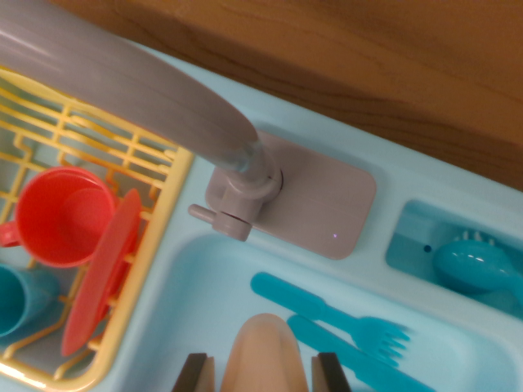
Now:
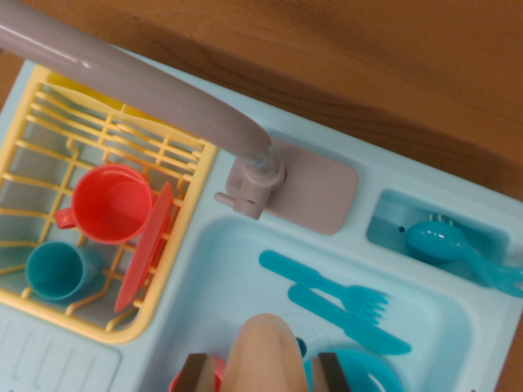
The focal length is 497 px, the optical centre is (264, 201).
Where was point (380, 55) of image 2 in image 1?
[398, 36]
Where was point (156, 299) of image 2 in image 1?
[117, 339]
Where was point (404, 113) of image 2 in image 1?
[426, 105]
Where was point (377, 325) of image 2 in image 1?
[396, 367]
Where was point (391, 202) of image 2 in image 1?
[416, 216]
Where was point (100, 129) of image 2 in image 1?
[56, 123]
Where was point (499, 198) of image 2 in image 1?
out of view
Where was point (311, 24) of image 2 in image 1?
out of view
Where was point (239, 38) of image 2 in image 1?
[230, 16]
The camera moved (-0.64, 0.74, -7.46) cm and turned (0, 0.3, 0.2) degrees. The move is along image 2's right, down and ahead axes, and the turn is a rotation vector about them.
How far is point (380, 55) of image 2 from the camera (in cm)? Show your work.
In image 1: (398, 36)
Lens distortion: small
Without the rotation = (398, 36) rotated by (0, -0.3, -0.2) degrees = (395, 36)
Disparity in y = 36 - 55 = -19 px
Pixels from centre = 36 - 201 = -165 px
Depth = (focal length * move down - pixels from centre * move ahead) / disparity = (497 * 0.74 - (-165) * (-7.46)) / (-19) = (367.78 - 1230.9) / (-19) = -863.12 / (-19) = 45.4 cm
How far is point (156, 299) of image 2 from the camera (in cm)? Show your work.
In image 1: (117, 339)
Lens distortion: small
Without the rotation = (117, 339) rotated by (0, -0.3, -0.2) degrees = (115, 340)
Disparity in x = 115 - 156 = -41 px
Pixels from centre = 115 - 264 = -149 px
Depth = (focal length * move right - pixels from centre * move ahead) / disparity = (497 * (-0.64) - (-149) * (-7.46)) / (-41) = (-318.08 - 1111.54) / (-41) = -1429.62 / (-41) = 34.9 cm
